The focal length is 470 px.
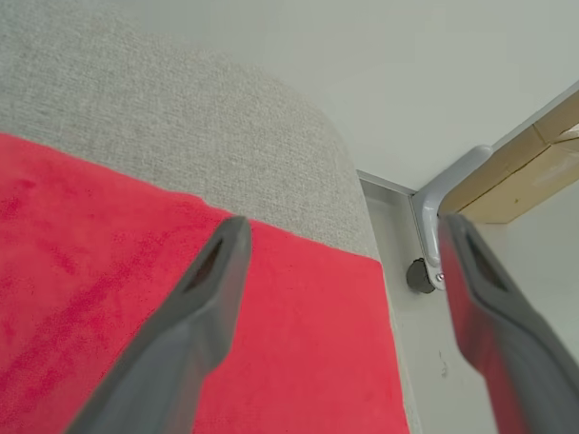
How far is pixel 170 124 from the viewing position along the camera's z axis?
257 mm

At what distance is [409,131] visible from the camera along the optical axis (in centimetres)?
76.1

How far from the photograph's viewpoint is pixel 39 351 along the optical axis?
0.17 meters

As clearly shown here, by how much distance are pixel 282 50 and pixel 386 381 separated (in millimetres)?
477

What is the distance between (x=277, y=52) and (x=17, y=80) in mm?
437

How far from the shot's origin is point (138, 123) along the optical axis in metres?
0.24

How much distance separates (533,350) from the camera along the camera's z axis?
7.1 centimetres

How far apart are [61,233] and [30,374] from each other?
52mm

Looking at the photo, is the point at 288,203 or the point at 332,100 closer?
the point at 288,203

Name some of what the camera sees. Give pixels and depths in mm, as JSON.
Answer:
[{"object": "red garment", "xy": [95, 306], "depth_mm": 182}]

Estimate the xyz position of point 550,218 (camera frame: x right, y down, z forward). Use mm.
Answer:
(805, 6, 1392)

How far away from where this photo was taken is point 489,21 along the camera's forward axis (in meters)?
0.59

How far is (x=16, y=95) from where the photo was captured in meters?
0.21

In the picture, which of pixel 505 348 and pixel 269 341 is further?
pixel 269 341

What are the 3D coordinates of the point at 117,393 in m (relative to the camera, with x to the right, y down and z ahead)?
(-0.024, 0.024, 0.068)

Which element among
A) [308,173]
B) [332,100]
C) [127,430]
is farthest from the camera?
[332,100]

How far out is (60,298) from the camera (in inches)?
6.95

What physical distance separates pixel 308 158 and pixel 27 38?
0.573 feet
